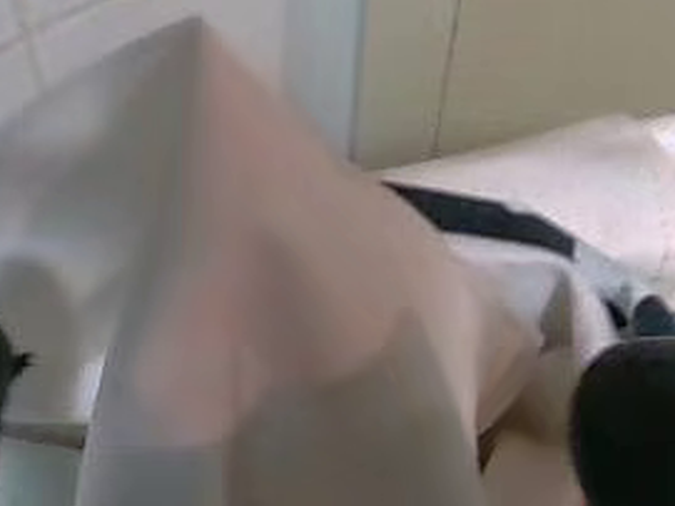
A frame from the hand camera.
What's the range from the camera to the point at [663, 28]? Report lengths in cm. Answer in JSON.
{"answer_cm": 36.4}
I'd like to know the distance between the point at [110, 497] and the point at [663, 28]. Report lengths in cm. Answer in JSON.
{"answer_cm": 30.7}
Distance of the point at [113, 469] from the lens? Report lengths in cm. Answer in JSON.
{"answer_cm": 11.1}
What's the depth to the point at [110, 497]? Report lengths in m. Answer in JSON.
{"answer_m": 0.109}
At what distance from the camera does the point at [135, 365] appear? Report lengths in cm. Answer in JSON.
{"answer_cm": 11.7}
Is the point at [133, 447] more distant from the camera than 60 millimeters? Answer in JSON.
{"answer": true}
